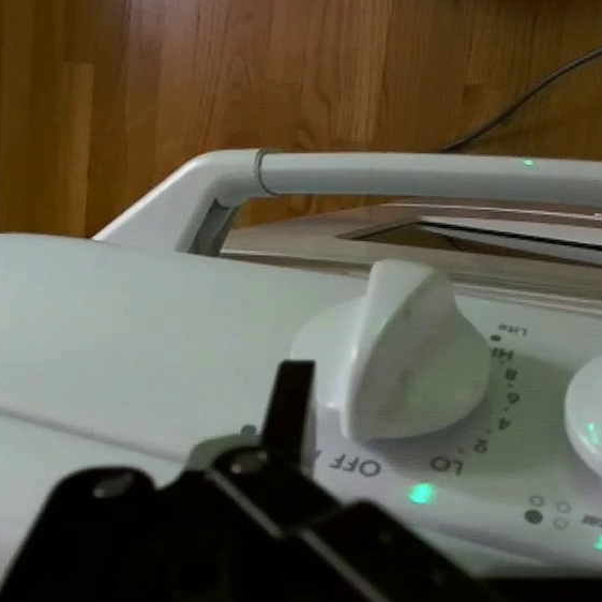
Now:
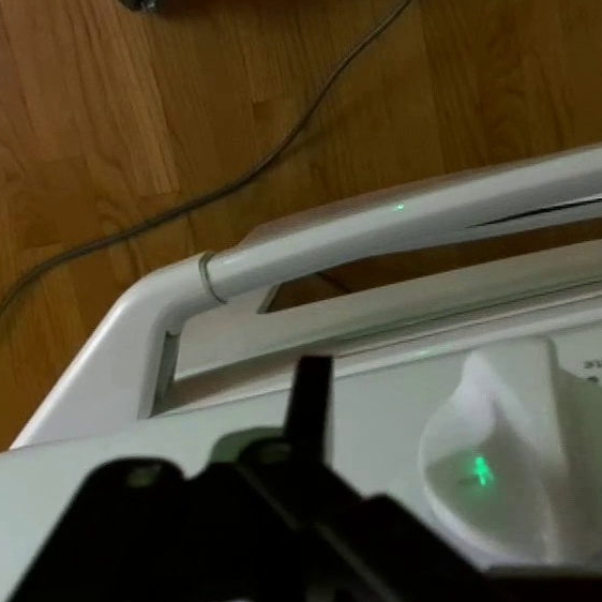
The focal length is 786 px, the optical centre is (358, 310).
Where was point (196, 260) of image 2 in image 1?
[258, 150]
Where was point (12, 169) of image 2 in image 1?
[239, 79]
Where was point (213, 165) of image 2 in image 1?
[409, 130]
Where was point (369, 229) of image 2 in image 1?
[400, 170]
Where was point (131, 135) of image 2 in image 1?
[347, 80]
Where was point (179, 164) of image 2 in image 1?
[379, 119]
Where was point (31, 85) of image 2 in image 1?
[281, 10]
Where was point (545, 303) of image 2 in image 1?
[540, 294]
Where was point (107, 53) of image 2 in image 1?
[354, 0]
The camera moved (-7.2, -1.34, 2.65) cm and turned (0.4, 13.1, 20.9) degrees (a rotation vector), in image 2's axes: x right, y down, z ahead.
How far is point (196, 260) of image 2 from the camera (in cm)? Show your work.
Match in image 1: (258, 150)
Lens distortion: small
With the camera's turn undone = (258, 150) rotated by (-0.4, -13.1, -20.9) degrees = (16, 228)
Shift in x = 16 - 196 = -180 px
Pixels from centre = 16 - 358 = -342 px
Depth = (focal length × move right - pixels from centre × move ahead) / shift = (786 × (-7.2) - (-342) × 2.65) / (-180) = (-5659.2 - (-906.3)) / (-180) = -4752.9 / (-180) = 26.4 cm
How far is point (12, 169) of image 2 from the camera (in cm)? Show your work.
Match in image 1: (239, 79)
Lens distortion: small
With the camera's turn undone = (239, 79) rotated by (-0.4, -13.1, -20.9) degrees = (-32, 164)
Shift in x = -32 - 12 = -44 px
Pixels from centre = -32 - 358 = -390 px
Depth = (focal length × move right - pixels from centre × move ahead) / shift = (786 × (-7.2) - (-390) × 2.65) / (-44) = (-5659.2 - (-1033.5)) / (-44) = -4625.7 / (-44) = 105.1 cm
